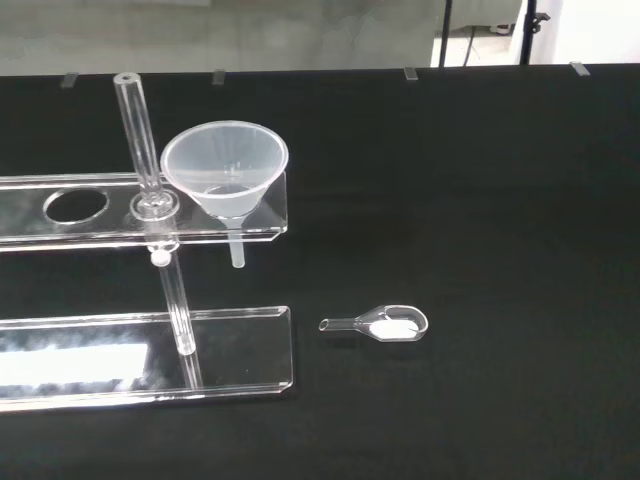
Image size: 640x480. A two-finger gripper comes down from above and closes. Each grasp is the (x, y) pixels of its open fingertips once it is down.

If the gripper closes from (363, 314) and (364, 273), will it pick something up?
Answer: No

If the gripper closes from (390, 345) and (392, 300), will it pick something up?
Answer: Yes

